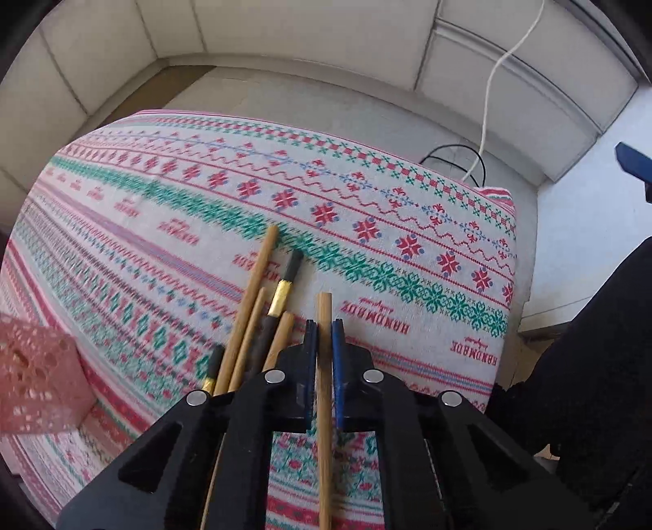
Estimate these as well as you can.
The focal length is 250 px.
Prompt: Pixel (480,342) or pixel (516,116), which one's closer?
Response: pixel (480,342)

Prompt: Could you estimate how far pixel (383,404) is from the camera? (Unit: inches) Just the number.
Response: 2.6

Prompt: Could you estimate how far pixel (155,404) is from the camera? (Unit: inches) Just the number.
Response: 4.3

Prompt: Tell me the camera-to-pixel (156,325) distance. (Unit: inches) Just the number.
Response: 5.0

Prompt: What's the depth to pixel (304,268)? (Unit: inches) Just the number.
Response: 5.5

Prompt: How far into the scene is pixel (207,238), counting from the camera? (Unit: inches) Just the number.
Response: 5.7

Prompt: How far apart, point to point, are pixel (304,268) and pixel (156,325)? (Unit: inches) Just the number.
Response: 3.9

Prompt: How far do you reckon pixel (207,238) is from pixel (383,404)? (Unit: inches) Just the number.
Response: 5.3

